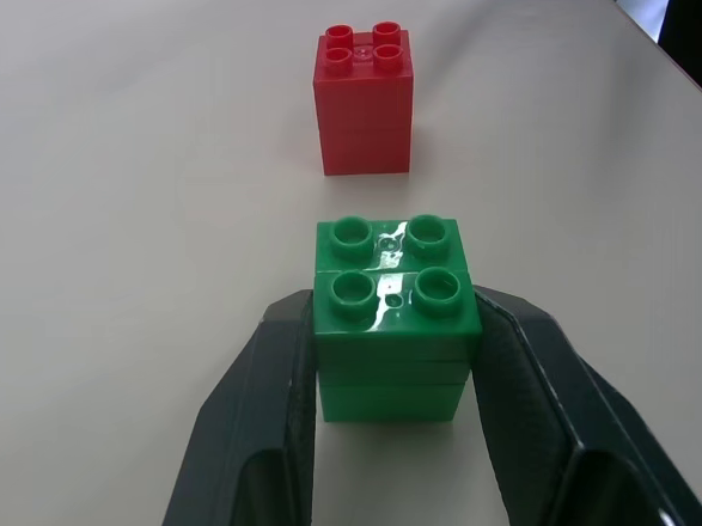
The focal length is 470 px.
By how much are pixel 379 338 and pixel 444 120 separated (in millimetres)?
135

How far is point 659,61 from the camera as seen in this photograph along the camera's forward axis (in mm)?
212

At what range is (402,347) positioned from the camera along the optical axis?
8.5cm

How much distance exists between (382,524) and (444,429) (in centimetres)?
2.3

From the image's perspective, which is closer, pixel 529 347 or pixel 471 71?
pixel 529 347

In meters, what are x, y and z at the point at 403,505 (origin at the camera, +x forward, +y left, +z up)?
(0.093, -0.010, -0.049)

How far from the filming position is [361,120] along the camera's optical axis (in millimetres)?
162

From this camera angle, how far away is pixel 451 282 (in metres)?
0.09

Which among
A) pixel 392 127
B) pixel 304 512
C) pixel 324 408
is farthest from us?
pixel 392 127

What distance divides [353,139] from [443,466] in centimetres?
11.3

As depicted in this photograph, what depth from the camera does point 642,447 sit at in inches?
2.37

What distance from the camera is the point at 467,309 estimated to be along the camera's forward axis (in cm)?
8.6

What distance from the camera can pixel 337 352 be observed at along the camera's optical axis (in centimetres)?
8.7

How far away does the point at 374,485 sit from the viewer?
0.315 feet

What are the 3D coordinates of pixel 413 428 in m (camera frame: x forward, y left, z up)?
(0.103, -0.014, -0.036)

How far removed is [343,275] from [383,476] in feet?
0.14

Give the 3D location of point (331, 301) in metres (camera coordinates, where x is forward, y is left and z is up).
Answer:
(0.084, 0.003, -0.007)

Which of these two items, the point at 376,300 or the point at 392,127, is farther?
the point at 392,127

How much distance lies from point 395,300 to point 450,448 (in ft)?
0.12

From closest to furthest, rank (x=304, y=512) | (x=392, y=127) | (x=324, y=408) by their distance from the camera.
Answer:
(x=304, y=512)
(x=324, y=408)
(x=392, y=127)

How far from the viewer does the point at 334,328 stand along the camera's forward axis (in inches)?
3.29

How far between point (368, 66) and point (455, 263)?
3.62 inches

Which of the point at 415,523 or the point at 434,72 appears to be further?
the point at 434,72
